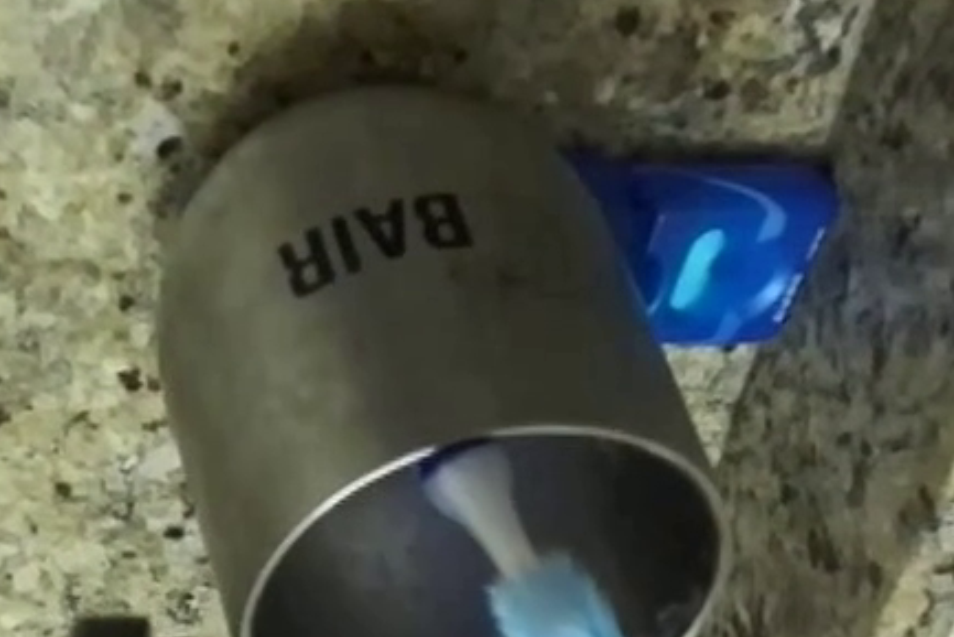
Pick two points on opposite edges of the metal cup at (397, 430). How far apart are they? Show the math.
True span ≈ 7.9 cm
Opposite edges: (190, 491), (664, 352)
Span in pixels = √((664 - 190)² + (491 - 352)²) = 494 px
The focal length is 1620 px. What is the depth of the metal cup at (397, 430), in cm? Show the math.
Distance from the camera = focal length × true span / span in pixels = 1620 × 7.9 / 494 = 25.9 cm
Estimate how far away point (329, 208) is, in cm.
25.9
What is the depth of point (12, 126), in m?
0.30
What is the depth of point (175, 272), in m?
0.29
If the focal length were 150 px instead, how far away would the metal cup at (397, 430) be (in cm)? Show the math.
Distance from the camera = focal length × true span / span in pixels = 150 × 7.9 / 494 = 2.4 cm
